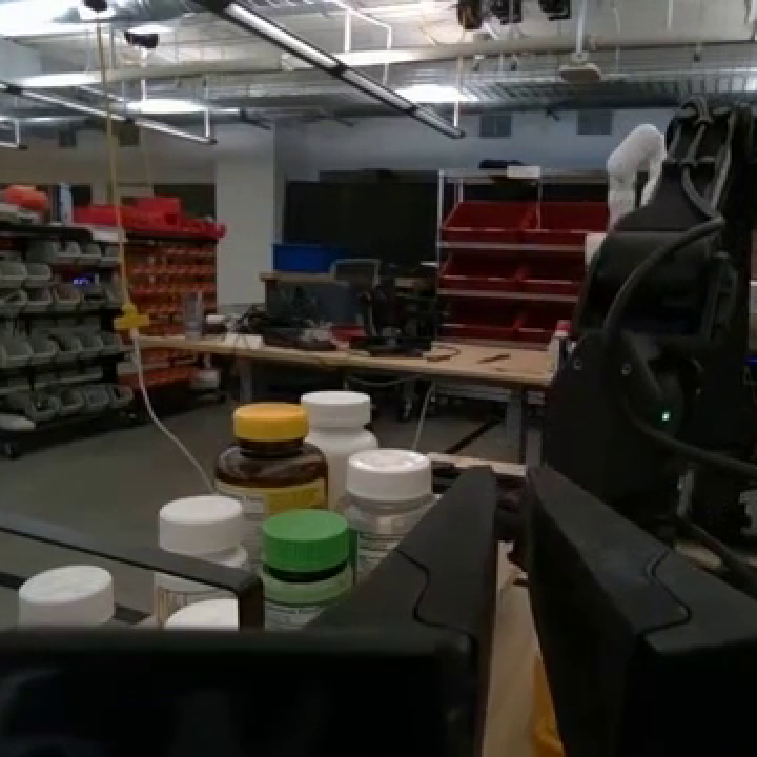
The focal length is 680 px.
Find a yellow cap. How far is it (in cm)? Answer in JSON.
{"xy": [270, 421], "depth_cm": 43.3}
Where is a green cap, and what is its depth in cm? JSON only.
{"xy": [308, 539], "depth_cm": 34.1}
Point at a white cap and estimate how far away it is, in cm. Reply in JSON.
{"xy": [68, 591], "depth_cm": 30.7}
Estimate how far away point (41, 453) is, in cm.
374.6
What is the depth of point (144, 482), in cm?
339.8
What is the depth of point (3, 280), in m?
3.621
